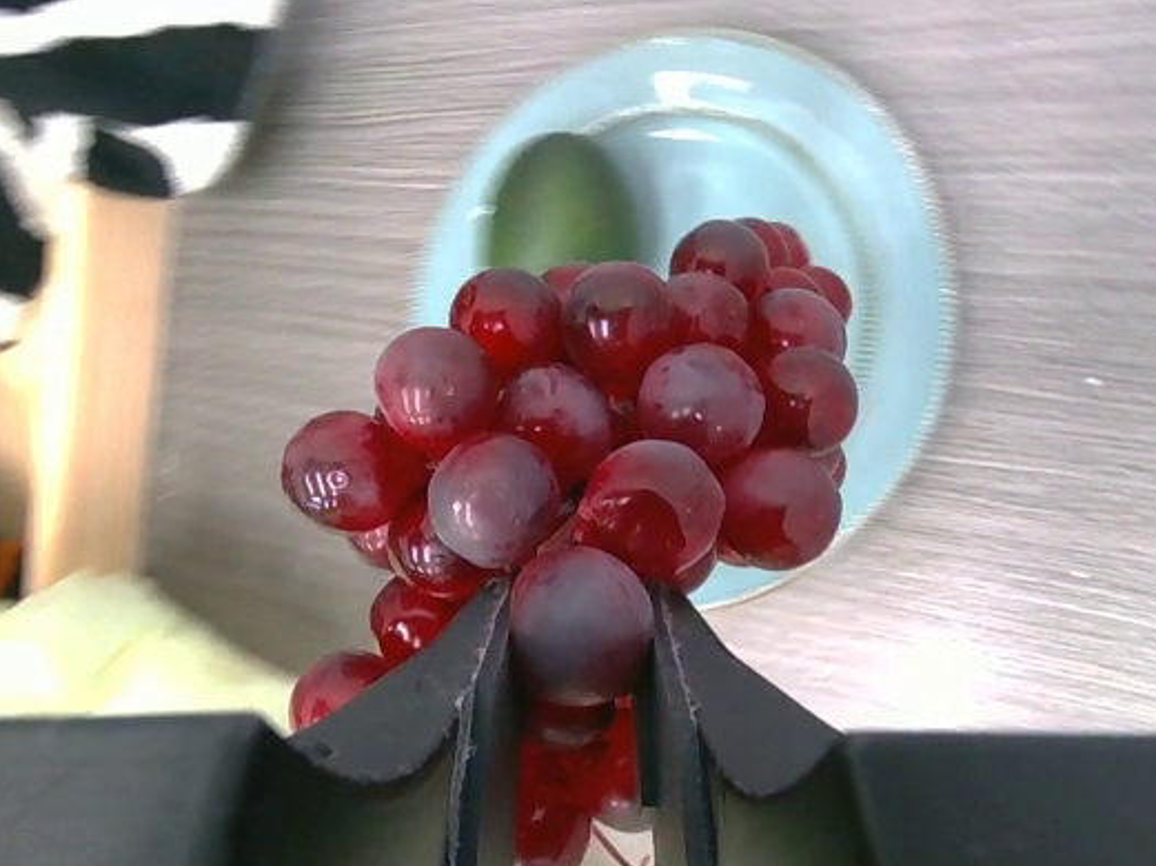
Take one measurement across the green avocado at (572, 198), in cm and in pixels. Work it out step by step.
True size: about 4.8 cm
Endpoints: (495, 210), (627, 191)
Size in the image = sqrt((627 - 495)^2 + (210 - 191)^2) = 133 px
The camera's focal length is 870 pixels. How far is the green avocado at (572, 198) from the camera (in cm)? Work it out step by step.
Distance = focal length * true size / size in the image = 870 * 4.8 / 133 = 31.4 cm
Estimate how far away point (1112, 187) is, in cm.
28.0
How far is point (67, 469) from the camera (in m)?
0.435
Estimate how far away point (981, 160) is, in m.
0.296
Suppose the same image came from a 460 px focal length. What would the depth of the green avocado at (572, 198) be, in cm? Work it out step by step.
Distance = focal length * true size / size in the image = 460 * 4.8 / 133 = 16.6 cm
